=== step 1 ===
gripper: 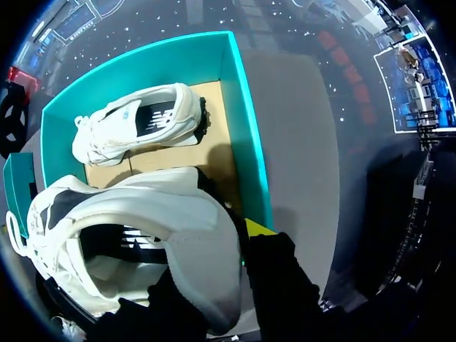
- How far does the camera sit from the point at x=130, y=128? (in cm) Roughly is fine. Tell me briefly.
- 17 cm.
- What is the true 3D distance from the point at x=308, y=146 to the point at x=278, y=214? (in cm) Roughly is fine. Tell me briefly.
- Around 17 cm.
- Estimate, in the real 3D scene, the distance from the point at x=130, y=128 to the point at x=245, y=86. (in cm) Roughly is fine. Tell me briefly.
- Roughly 15 cm in a straight line.
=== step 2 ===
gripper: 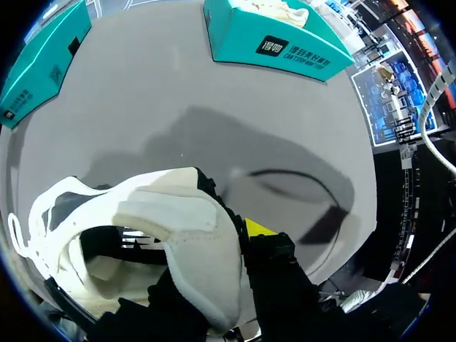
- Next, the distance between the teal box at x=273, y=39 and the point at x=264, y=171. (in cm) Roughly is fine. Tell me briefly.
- ~26 cm
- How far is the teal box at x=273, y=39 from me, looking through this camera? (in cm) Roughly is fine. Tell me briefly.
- 21 cm, roughly.
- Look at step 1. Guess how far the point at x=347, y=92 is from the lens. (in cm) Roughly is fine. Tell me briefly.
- Approximately 33 cm.
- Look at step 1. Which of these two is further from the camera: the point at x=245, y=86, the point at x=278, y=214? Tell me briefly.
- Probably the point at x=278, y=214.
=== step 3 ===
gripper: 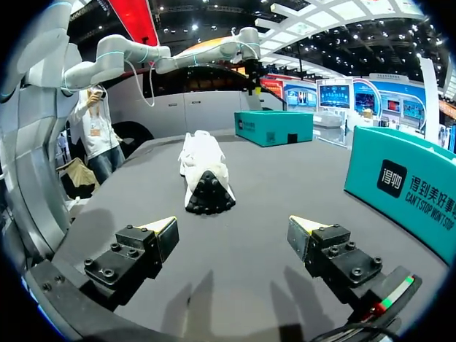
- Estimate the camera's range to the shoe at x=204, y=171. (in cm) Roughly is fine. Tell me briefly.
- It's 24 cm away.
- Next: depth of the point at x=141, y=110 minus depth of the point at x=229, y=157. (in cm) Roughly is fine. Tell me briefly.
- About 174 cm.
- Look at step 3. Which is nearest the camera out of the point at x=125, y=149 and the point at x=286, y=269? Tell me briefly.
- The point at x=286, y=269 is closer to the camera.
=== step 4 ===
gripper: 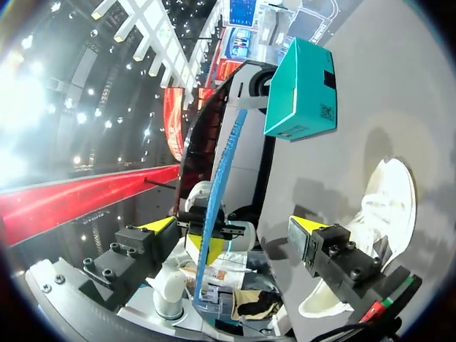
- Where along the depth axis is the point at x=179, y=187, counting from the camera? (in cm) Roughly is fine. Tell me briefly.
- The depth is 277 cm.
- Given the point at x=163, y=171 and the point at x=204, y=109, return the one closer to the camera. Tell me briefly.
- The point at x=204, y=109 is closest.
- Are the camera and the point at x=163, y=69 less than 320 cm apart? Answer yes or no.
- No.
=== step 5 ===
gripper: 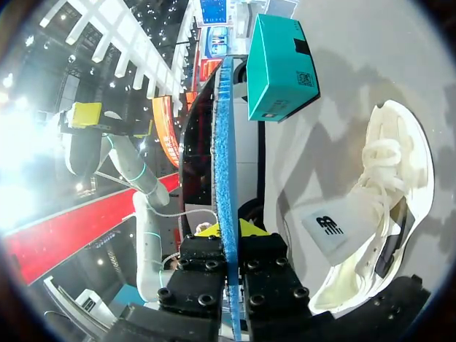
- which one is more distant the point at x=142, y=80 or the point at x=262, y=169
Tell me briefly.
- The farther one is the point at x=142, y=80.
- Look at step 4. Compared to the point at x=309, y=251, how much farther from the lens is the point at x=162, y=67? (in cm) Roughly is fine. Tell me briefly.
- 496 cm farther.
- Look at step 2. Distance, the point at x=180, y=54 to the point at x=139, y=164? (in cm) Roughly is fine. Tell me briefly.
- I'd say 24 cm.
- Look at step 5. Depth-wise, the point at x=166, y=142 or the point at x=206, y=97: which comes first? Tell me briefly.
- Should be the point at x=206, y=97.
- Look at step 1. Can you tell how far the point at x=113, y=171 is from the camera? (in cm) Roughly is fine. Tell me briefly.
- The point at x=113, y=171 sits about 26 cm away.
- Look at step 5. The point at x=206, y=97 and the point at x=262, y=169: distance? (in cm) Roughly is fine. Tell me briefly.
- Best guess: 162 cm.
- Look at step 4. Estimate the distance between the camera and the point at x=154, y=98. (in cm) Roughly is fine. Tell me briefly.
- I'd estimate 524 cm.
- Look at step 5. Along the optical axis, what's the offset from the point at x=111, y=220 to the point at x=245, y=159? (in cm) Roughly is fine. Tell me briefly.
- Close to -141 cm.
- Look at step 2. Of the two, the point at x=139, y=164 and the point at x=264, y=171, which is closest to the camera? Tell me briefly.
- It looks like the point at x=139, y=164 is nearer.
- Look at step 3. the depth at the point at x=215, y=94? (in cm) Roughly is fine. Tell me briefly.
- That's 256 cm.
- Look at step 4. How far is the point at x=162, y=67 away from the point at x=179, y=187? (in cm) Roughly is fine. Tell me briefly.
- Straight line: 550 cm.
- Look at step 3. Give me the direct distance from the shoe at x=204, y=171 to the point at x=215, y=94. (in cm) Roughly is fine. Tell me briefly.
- ~270 cm
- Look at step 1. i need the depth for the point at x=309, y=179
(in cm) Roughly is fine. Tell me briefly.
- Maybe 33 cm.
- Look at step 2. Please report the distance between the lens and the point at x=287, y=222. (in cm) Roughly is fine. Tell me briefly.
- The camera is 28 cm from the point at x=287, y=222.
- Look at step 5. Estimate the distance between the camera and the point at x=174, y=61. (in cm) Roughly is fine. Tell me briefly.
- Maybe 528 cm.
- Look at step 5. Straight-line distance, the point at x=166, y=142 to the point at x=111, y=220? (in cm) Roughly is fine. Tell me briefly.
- It's about 363 cm.
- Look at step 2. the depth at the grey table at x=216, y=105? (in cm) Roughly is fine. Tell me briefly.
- About 26 cm.
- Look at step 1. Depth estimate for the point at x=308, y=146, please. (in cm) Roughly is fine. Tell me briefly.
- It's 32 cm away.
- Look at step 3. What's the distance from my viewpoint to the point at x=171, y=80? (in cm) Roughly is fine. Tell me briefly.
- Depth: 229 cm.
